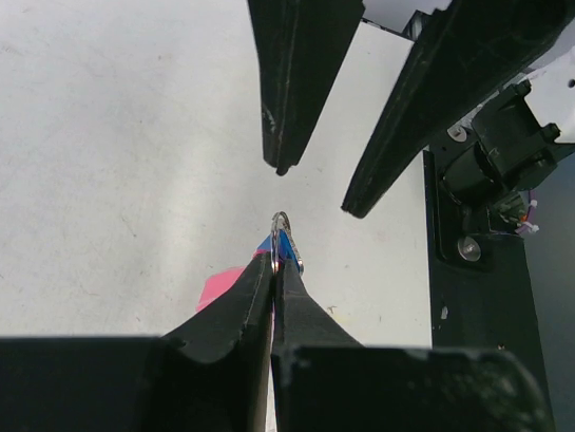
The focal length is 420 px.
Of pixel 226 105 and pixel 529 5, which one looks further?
pixel 226 105

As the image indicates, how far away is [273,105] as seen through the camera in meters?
0.12

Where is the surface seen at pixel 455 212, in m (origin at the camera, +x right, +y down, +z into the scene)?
(0.188, -0.004, 0.463)

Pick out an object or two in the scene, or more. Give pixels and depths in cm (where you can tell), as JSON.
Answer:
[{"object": "pink keys", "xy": [219, 286]}, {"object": "white table", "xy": [81, 150], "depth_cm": 36.2}, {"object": "blue key", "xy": [288, 252]}, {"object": "keyring", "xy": [282, 219]}]

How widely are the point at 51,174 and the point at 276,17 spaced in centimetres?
31.1

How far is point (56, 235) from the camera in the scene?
0.33m

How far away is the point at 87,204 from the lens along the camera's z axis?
1.127ft

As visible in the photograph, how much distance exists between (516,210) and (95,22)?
1.628 feet

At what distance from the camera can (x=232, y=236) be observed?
373 millimetres

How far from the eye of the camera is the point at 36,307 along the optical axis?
30.0 cm

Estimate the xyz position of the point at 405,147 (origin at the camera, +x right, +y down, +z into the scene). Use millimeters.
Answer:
(29, -17, 102)

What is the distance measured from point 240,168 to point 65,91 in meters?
0.17

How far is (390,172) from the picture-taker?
4.35 inches

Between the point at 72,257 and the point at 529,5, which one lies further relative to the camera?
the point at 72,257

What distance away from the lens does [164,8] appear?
465 mm

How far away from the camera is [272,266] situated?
0.13 meters

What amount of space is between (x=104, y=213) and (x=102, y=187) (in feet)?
0.08

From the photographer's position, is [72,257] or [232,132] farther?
[232,132]
